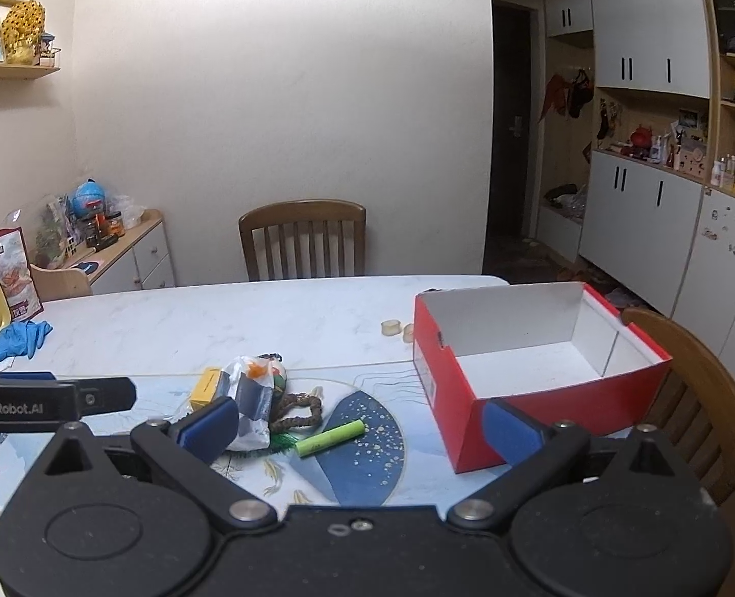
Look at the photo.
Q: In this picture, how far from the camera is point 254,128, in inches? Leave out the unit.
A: 48.9
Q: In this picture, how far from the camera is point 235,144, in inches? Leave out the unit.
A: 49.5
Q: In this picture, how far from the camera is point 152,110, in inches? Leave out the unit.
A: 44.6
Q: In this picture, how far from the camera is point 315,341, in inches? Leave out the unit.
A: 23.7
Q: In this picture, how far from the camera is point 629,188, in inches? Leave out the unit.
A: 75.3
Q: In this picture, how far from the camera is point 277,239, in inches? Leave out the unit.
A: 54.6
